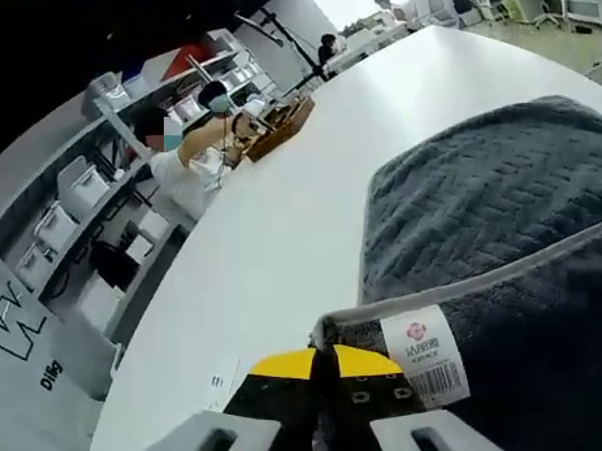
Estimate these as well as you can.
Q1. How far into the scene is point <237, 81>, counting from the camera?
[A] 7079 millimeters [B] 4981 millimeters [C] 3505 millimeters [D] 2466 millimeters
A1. [C] 3505 millimeters

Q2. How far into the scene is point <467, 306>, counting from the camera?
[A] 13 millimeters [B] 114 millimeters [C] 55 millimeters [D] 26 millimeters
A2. [B] 114 millimeters

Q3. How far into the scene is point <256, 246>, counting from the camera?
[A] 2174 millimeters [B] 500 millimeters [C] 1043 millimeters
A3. [B] 500 millimeters

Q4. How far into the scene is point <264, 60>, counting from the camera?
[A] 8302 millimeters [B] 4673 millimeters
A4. [B] 4673 millimeters

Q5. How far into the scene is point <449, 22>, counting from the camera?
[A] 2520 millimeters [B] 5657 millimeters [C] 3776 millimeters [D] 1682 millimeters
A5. [A] 2520 millimeters

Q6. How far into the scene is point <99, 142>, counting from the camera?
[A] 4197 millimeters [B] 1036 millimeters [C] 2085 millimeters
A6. [C] 2085 millimeters

